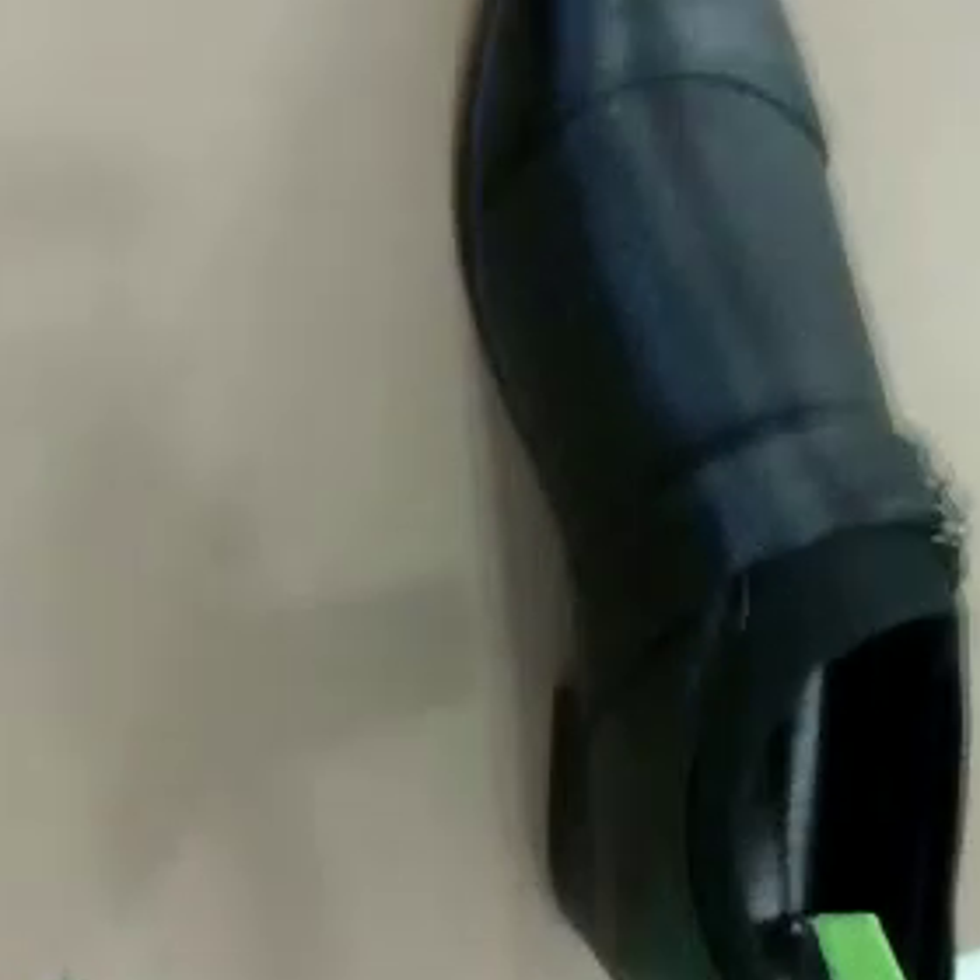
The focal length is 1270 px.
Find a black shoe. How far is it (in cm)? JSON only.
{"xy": [757, 750], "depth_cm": 21.2}
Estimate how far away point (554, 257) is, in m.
0.232
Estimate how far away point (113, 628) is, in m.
0.252
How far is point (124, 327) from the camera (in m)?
0.239
